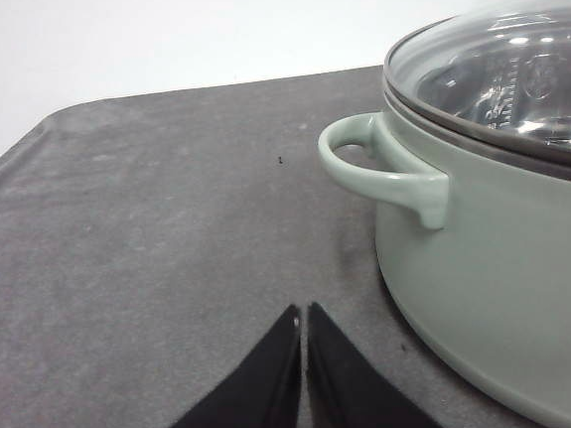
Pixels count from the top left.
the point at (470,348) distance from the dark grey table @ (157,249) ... 10.2 in
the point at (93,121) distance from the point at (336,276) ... 20.0 in
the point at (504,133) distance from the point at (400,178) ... 1.6 in
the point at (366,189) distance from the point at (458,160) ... 1.4 in
